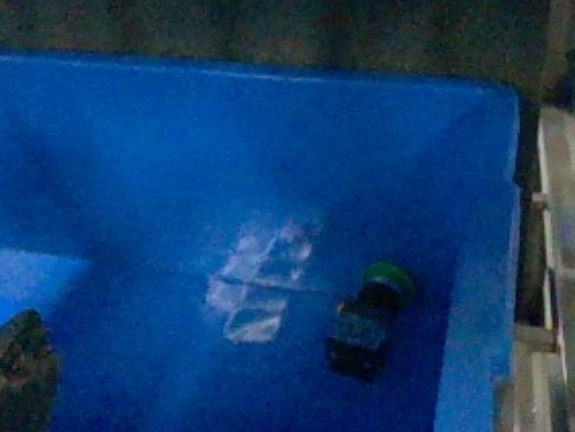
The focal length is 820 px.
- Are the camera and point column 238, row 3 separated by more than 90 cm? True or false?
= False.
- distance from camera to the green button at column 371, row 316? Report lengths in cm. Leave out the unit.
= 52.7
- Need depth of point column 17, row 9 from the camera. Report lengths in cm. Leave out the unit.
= 56.6
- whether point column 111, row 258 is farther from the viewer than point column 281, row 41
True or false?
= True.
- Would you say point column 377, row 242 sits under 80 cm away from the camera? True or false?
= True.
